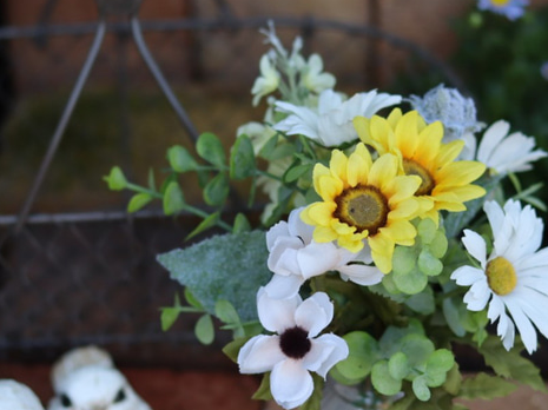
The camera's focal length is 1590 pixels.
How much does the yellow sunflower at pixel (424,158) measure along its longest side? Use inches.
My estimate is 2.4 inches.
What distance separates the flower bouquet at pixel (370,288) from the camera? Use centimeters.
Depth: 70.4 centimeters.
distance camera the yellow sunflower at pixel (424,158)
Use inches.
Its depth is about 26.8 inches.
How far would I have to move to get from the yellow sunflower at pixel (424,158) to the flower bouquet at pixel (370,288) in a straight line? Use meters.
Roughly 0.064 meters in a straight line.
